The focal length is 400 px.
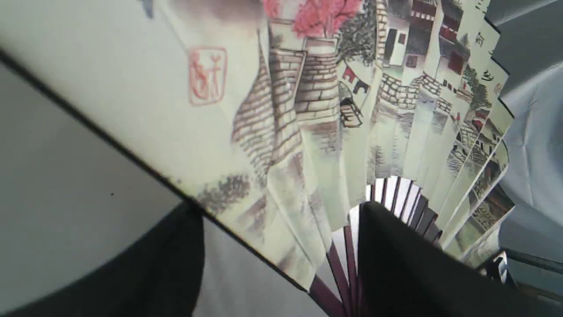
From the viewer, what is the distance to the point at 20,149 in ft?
0.633

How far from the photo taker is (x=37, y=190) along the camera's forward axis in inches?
8.00

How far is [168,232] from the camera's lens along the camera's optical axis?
95 millimetres

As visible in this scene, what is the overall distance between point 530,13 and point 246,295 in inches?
46.80

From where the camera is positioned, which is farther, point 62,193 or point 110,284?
point 62,193

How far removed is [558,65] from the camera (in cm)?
129.3

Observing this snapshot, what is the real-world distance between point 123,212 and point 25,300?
0.066m

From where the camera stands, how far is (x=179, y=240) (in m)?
0.095

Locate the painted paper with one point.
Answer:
[307,110]

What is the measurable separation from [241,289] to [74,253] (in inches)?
7.22

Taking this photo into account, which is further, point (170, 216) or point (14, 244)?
point (14, 244)

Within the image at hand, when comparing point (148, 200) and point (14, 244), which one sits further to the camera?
point (148, 200)

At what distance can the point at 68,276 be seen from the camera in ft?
0.740

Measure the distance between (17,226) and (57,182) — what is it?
0.027 metres

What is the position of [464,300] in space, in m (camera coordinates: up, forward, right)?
(-0.027, 0.066, 0.031)

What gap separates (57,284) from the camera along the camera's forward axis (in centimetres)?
22.1

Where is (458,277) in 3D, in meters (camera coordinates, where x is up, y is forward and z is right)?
(-0.027, 0.076, 0.034)

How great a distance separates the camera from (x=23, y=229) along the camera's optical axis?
201mm
